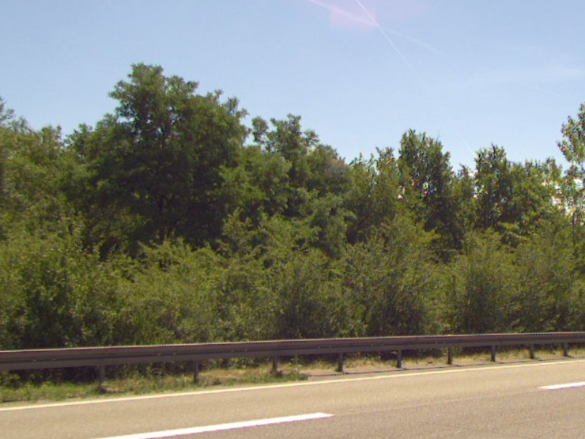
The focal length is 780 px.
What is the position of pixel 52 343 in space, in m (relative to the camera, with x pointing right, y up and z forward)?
(-4.61, -2.31, 15.14)

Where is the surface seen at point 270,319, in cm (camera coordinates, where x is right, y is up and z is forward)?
(-51, -227, 1851)

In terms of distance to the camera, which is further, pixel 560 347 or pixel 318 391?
pixel 560 347

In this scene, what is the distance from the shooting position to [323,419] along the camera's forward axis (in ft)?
32.7

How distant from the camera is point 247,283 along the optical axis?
20.4 metres

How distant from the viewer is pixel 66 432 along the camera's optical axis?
8943mm

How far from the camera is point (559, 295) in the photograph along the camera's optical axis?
2704 cm

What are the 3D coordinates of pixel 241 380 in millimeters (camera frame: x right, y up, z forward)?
(-971, -2981, 14954)

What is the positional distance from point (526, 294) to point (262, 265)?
9683mm

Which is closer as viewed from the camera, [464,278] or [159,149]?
[464,278]

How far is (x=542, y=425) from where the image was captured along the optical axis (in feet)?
30.8

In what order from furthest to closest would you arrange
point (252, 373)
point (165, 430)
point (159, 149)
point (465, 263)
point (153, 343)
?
1. point (159, 149)
2. point (465, 263)
3. point (252, 373)
4. point (153, 343)
5. point (165, 430)

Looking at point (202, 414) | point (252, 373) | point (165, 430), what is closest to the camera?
point (165, 430)

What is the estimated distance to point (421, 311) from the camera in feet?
72.0

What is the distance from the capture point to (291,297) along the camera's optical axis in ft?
63.4

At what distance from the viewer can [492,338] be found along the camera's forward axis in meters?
21.0

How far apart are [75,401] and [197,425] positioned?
2943 mm

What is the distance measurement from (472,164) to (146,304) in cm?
5249

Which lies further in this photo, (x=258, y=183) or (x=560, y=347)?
(x=258, y=183)

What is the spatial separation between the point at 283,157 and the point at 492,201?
1155 inches

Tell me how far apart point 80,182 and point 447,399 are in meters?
26.6

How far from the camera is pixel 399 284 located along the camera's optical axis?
21879mm

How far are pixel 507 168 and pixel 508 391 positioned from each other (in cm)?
5268
